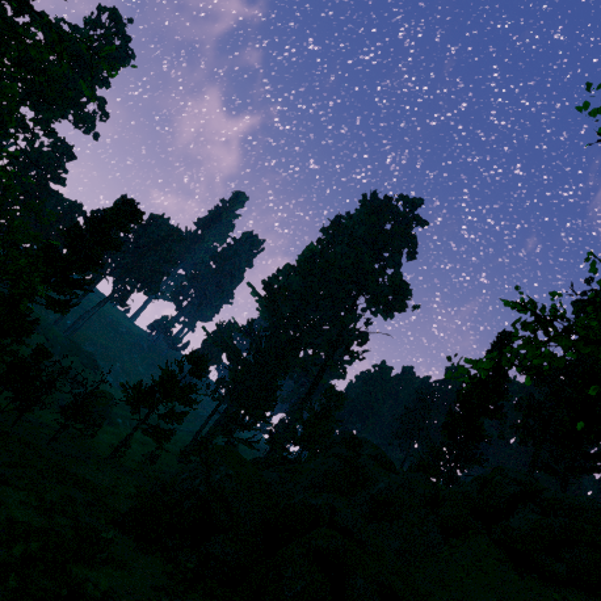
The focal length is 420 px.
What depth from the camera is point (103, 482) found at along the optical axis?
1051 inches

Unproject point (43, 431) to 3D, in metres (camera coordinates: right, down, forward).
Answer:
(-27.21, 14.29, 46.78)

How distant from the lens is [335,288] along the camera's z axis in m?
73.5

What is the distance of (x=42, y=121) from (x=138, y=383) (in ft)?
201

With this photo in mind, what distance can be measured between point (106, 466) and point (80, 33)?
253 feet

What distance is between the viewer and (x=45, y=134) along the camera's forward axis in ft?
253

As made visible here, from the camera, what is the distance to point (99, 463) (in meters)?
32.4

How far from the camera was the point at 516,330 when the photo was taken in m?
5.15

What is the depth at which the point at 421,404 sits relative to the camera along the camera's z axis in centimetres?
7500

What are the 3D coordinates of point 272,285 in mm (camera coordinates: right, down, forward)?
(-4914, -2309, 79565)

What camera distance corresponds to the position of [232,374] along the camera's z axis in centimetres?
6771

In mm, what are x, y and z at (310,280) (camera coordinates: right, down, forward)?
(2009, -3180, 75617)

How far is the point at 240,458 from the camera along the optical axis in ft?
70.0

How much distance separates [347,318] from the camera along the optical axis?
66910 millimetres
